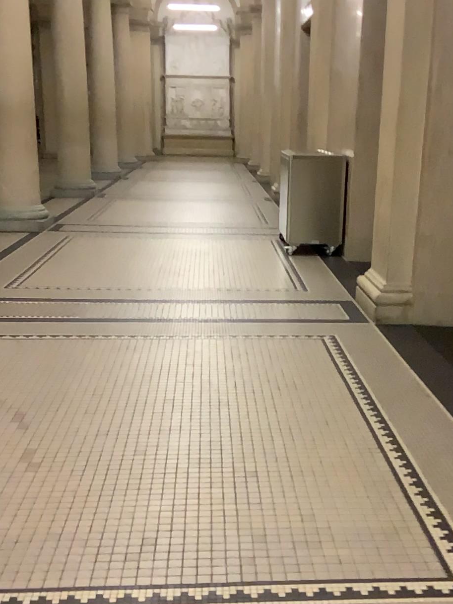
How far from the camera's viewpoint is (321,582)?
2262 millimetres

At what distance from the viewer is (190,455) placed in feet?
10.3

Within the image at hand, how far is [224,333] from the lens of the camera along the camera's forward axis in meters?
4.92

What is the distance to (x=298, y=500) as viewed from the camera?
2.76 m

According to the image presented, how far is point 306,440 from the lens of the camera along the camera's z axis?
3.27 metres

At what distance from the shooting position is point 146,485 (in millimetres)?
2876

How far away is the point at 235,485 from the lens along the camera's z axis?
2875 mm

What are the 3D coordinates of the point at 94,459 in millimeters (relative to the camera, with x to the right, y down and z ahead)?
(-518, 620, 3097)

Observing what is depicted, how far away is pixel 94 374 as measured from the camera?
4121 mm

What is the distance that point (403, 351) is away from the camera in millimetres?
4573

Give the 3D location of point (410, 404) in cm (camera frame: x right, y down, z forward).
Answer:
(88, 49, 372)
